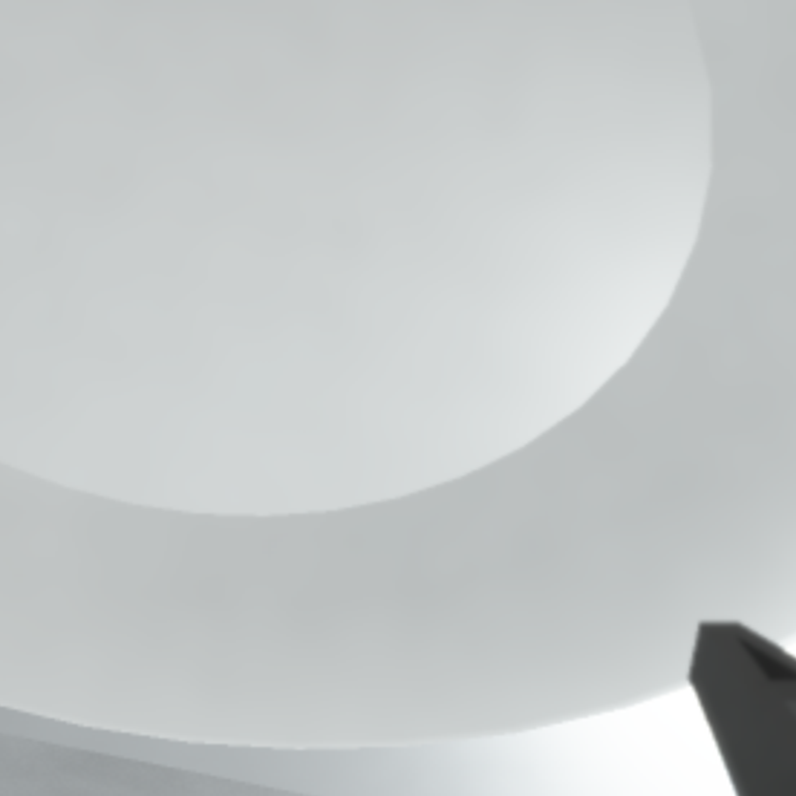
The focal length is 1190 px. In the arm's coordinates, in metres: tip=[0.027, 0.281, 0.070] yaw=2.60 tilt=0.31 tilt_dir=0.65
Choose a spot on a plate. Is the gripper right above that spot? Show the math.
Plate: pixel (237, 186)
Going straight down, the gripper lands at: (267, 234)
Offset right in the picture ≈ -0.005 m
Offset up in the picture ≈ 0.009 m
Picture right, in the arm's axes = (cos(yaw), sin(yaw)) = (cos(2.60), sin(2.60)) = (-0.857, 0.516)
Picture up, in the arm's axes = (-sin(yaw), cos(yaw)) = (-0.516, -0.857)
Move = offset right × picture right + offset up × picture up = -0.005 × (-0.857, 0.516) + 0.009 × (-0.516, -0.857) = (0.000, -0.010) m
Goal = tip + move = (0.027, 0.281) + (0.000, -0.010) = (0.027, 0.271) m
Distance to move = √(0.000² + (-0.010)²) = 0.010 m
Lined up (within 0.02 m)? 0.010 < 0.02, so yes
